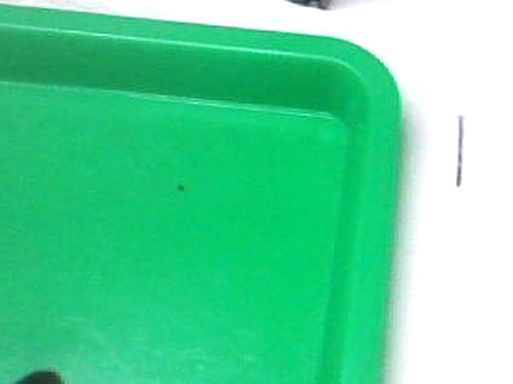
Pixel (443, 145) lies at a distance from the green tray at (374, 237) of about 3.0 inches.
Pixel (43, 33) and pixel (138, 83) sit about 1.8 inches from each other.
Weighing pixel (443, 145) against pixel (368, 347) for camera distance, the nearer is pixel (368, 347).
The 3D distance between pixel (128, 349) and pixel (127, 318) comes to 0.5 inches.
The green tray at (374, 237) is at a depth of 13.0 inches.
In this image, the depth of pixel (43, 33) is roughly 15.3 inches.
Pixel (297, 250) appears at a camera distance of 14.1 inches.
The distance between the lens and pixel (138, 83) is 15.7 inches.
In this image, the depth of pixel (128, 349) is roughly 13.6 inches.
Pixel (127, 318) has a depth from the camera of 13.8 inches.
